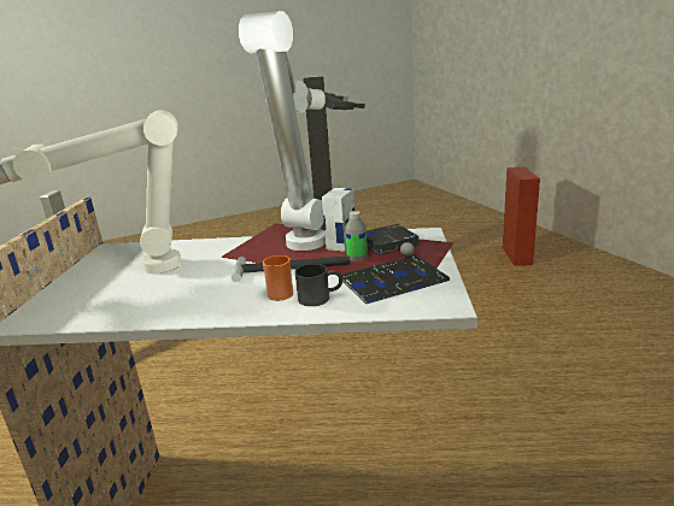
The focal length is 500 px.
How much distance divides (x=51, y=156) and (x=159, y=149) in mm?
270

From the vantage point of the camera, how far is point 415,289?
48.38 inches

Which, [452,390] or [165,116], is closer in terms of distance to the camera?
[165,116]

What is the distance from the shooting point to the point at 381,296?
3.920 ft

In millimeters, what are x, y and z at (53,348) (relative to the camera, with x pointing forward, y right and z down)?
(1435, -801, 270)

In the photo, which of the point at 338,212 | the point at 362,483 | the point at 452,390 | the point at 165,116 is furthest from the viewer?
the point at 452,390

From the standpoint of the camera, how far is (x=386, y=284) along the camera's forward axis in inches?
49.08

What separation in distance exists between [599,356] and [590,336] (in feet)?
0.57

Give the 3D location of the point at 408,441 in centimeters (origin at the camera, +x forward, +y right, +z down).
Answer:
(204.9, 29.1, 76.8)

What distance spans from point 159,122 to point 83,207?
50.5cm

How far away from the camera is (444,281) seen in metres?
1.26

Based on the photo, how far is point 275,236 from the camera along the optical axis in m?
1.64

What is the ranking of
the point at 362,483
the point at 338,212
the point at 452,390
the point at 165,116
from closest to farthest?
the point at 165,116 < the point at 338,212 < the point at 362,483 < the point at 452,390

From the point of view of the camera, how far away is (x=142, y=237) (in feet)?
4.57

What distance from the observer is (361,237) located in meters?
1.39

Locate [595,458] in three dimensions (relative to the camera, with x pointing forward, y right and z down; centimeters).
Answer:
(189.7, 98.0, 77.9)

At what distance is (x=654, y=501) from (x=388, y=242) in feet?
4.31

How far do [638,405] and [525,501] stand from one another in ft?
2.53

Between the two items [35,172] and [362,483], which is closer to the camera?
[35,172]

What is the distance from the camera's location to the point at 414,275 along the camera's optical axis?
4.215 feet

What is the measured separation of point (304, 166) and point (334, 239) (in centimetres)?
23.0

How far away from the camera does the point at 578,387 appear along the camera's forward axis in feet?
7.43
